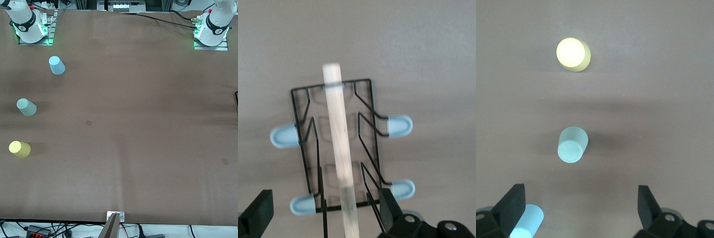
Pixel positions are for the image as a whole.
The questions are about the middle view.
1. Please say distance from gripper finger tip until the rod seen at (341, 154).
1.4 inches
